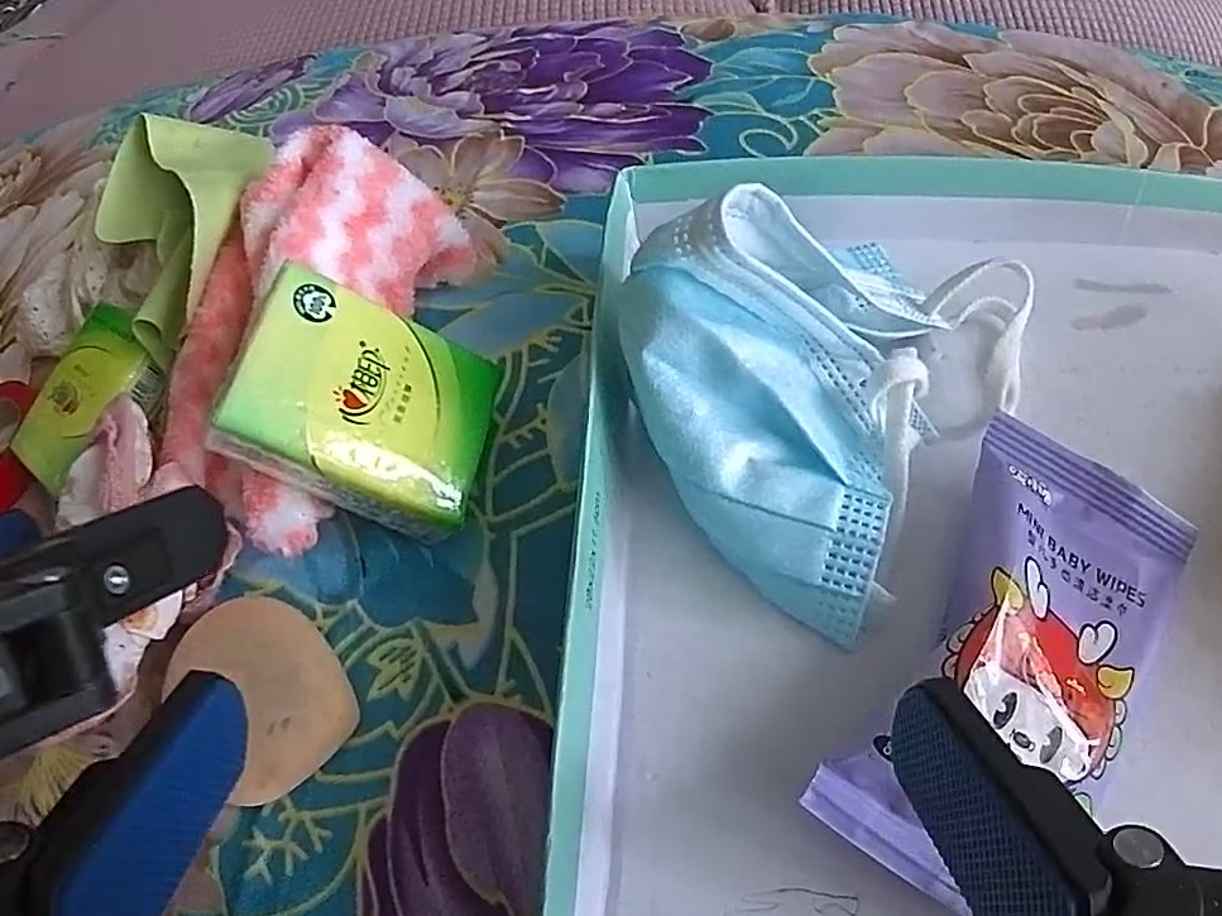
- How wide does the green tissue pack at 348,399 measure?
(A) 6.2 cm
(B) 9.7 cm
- A
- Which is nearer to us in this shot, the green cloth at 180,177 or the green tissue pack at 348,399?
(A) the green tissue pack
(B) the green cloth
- A
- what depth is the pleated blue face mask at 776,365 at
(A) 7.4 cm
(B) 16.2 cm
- B
